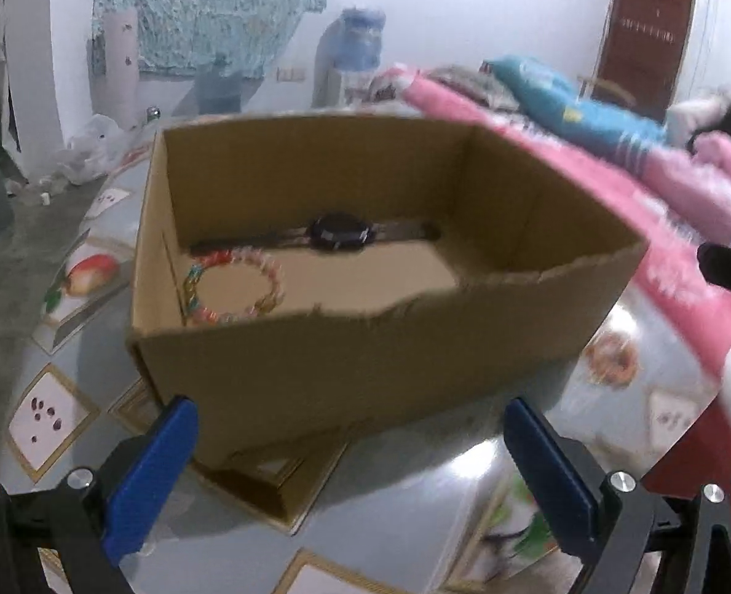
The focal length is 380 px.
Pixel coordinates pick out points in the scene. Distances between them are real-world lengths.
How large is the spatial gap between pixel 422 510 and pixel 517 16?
291.1 cm

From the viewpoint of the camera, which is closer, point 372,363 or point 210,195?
point 372,363

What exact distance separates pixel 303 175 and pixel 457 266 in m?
0.158

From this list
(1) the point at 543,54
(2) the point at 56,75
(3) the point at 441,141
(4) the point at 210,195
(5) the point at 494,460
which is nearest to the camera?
(5) the point at 494,460

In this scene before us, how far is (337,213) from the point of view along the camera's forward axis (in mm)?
346

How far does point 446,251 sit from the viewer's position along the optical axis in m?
0.347

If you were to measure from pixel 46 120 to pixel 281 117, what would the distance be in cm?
180.3

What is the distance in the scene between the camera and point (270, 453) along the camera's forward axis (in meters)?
0.185

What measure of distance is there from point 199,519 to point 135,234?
283mm

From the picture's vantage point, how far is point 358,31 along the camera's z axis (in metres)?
1.700

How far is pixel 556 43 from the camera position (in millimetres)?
2126

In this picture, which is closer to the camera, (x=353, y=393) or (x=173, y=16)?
(x=353, y=393)

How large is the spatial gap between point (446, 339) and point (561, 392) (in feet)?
0.500

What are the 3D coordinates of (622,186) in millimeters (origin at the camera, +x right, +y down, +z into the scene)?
(485, -205, 567)

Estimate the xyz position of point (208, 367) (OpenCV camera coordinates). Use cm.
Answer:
(-5.4, 2.4, 12.0)

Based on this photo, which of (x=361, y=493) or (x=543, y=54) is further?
(x=543, y=54)

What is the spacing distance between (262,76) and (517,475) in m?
2.290

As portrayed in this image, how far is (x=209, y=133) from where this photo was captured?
10.01 inches

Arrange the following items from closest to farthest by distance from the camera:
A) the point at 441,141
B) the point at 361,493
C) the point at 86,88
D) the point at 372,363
the point at 372,363 < the point at 361,493 < the point at 441,141 < the point at 86,88

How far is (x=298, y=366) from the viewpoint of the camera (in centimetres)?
13.7

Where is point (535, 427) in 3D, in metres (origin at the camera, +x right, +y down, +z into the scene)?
(0.046, 0.034, 0.089)

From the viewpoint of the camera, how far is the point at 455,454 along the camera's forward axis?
0.208 metres

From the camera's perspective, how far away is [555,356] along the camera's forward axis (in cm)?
25.0
